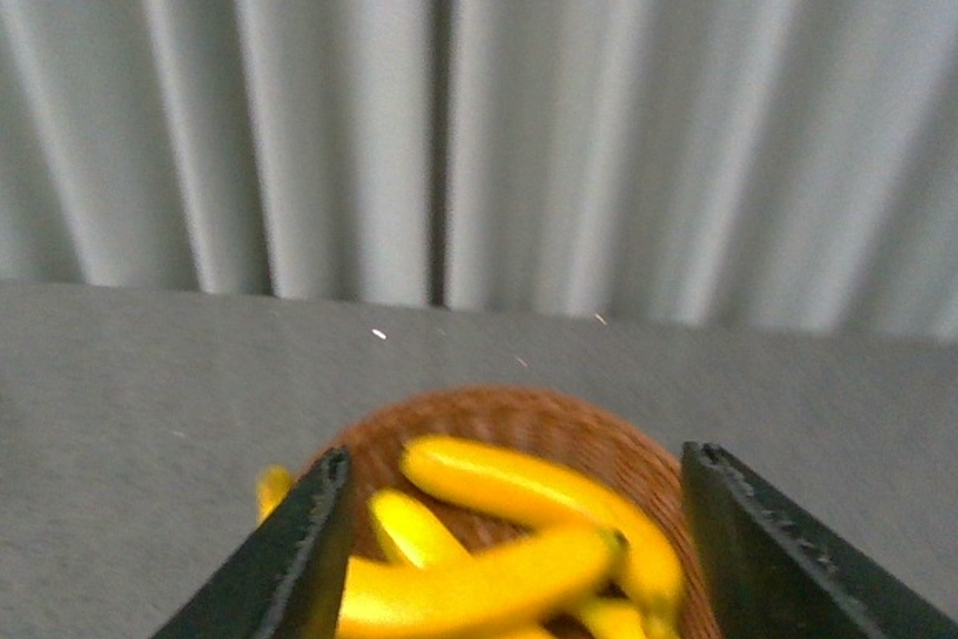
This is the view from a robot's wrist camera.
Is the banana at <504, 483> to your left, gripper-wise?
No
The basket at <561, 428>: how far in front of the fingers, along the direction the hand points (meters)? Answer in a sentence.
Moving straight along its axis, the tool tip reaches the level of the basket at <561, 428> after 0.277 meters.
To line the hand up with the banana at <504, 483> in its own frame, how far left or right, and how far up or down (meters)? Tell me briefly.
It's 0.031 meters right and 0.233 meters down.
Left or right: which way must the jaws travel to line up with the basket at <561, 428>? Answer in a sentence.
Aligning the TCP with the basket at <561, 428> requires a shift to the right.
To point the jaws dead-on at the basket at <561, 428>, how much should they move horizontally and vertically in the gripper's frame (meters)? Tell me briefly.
You'd move 0.073 meters right and 0.226 meters down.
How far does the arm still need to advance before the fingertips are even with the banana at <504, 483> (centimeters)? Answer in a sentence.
Ignoring sideways offset, the banana at <504, 483> is ahead of the fingertips along the gripper's axis by 23.2 centimeters.
